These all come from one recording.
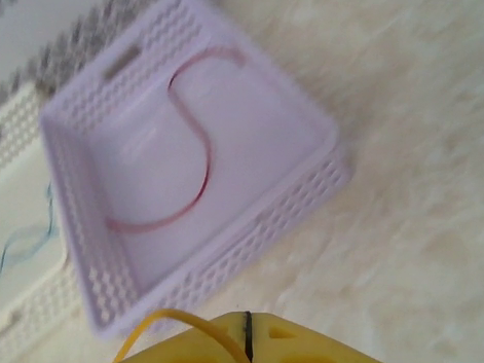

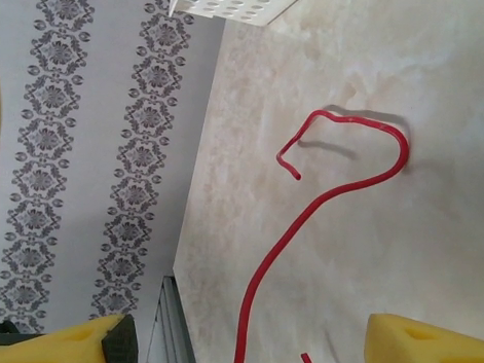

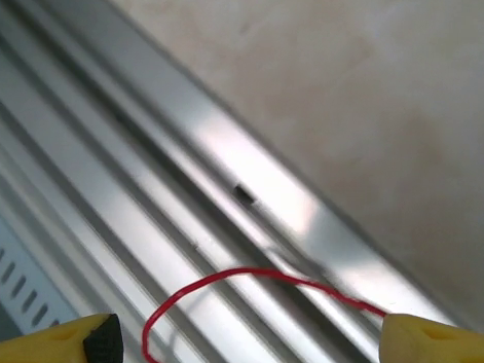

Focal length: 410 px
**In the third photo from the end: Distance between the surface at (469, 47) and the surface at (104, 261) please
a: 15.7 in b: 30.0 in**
a

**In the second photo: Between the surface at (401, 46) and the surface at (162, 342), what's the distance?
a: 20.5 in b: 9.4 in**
a

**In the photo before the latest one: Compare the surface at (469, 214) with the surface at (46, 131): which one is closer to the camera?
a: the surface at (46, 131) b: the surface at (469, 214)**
b

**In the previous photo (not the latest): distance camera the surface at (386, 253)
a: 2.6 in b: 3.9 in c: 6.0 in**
c

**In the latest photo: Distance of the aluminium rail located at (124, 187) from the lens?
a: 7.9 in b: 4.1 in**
a

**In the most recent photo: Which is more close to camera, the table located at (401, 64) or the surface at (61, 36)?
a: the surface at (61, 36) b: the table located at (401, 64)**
b

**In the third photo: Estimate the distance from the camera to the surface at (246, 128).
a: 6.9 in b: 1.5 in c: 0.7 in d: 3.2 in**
a

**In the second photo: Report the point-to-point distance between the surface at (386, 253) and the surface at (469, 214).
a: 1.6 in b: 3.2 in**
a

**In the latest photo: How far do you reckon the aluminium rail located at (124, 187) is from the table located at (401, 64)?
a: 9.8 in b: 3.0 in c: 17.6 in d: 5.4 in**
d

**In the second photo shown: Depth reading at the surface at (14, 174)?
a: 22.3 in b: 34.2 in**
a

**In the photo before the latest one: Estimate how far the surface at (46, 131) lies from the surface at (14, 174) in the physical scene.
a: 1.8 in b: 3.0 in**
b

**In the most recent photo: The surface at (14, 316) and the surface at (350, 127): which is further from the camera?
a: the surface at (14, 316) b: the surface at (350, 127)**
a

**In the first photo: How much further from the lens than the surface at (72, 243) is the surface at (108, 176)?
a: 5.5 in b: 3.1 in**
a

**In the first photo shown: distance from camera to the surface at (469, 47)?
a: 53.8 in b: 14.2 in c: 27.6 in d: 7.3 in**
b

